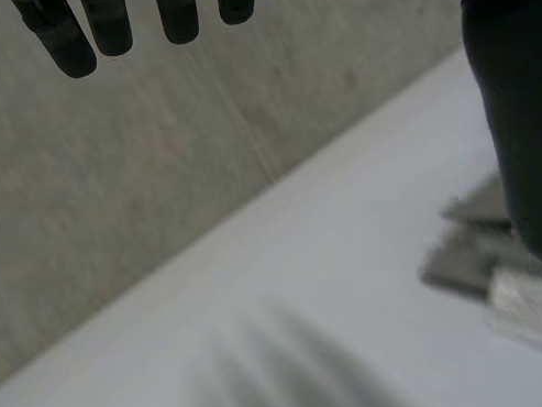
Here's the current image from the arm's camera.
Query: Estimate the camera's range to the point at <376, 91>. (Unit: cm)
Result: It's 75.5 cm away.
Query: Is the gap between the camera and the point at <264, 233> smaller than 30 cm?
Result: no
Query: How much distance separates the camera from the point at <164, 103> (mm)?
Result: Around 621 mm.
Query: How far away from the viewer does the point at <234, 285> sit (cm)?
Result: I'd estimate 48.0 cm.
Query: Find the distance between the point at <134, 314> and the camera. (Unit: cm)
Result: The depth is 54.4 cm.
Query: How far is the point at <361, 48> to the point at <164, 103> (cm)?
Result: Approximately 35.2 cm.
